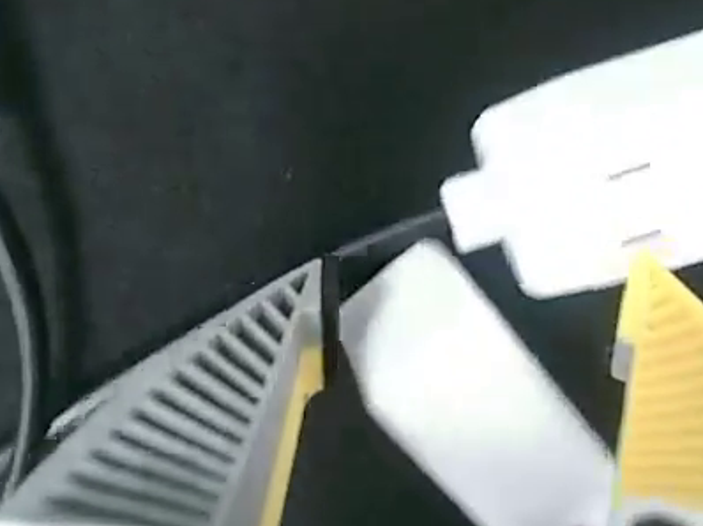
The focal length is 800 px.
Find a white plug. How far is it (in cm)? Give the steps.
Pixel: (687, 149)
Endpoints: (616, 58), (683, 264)
Size in the image = √((683 - 616)² + (264 - 58)²) = 217 px
True size ≈ 3.0 cm
Distance from the camera = focal length × true size / size in the image = 800 × 3.0 / 217 = 11.1 cm
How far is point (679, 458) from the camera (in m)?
0.083
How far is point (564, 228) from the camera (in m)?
0.110
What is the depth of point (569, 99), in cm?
11.0
